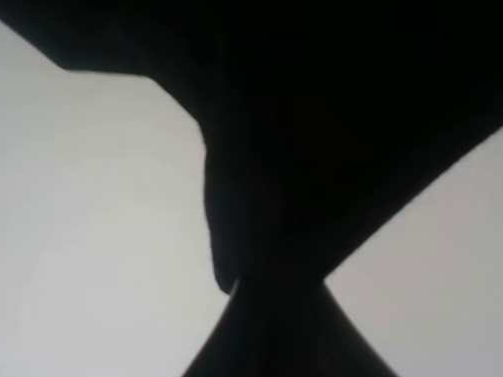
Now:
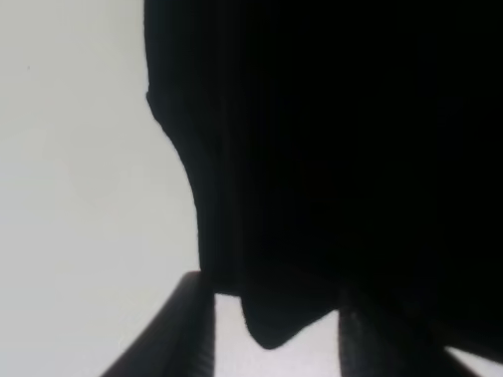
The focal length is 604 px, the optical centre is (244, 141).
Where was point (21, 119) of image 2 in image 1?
out of view
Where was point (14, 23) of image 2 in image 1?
out of view
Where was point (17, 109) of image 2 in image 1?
out of view
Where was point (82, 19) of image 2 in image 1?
out of view
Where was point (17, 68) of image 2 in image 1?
out of view
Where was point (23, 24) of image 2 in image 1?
out of view
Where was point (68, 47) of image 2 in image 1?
out of view
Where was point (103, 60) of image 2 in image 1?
out of view
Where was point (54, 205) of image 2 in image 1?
out of view
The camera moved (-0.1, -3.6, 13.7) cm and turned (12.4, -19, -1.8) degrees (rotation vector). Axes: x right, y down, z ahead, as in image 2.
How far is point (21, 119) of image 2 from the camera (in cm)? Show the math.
In image 1: out of view, so can't triangulate
Depth by eye ~ 17.4 cm
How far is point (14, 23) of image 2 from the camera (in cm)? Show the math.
In image 1: out of view, so can't triangulate
Depth by eye ~ 17.0 cm
